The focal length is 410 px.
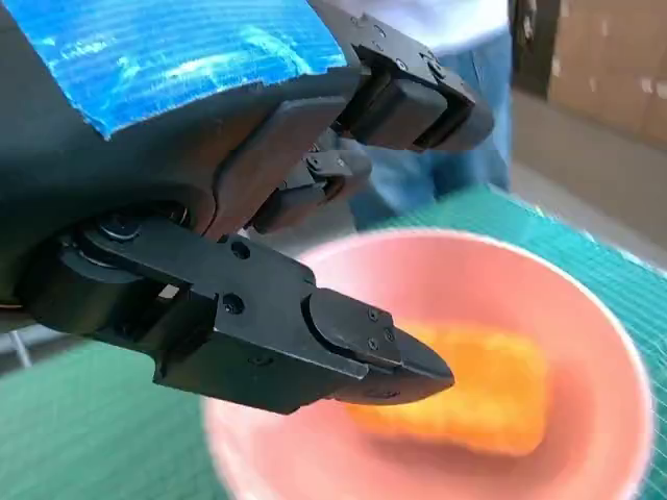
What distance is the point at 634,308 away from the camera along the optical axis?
0.995 ft

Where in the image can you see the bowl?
(584, 345)

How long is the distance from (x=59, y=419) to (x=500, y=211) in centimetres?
44.3

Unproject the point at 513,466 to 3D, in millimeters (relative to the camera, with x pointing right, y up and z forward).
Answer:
(98, -116, 220)

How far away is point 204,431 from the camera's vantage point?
0.931 ft

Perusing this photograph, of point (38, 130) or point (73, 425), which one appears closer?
point (38, 130)

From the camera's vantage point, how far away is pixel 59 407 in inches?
12.58

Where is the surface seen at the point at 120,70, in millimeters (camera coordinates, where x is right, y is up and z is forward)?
(-27, 24, 52)

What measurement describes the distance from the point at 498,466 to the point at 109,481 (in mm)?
244

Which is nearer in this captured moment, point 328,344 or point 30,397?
point 328,344

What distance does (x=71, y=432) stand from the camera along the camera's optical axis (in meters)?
0.30

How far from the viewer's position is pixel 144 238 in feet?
0.21

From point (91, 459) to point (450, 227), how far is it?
1.207 ft

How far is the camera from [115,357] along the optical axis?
35.5 cm

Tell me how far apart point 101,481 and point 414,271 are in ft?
0.82

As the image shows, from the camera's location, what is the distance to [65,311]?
0.06m

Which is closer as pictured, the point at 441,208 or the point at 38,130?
the point at 38,130

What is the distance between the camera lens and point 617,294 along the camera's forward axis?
0.32 m
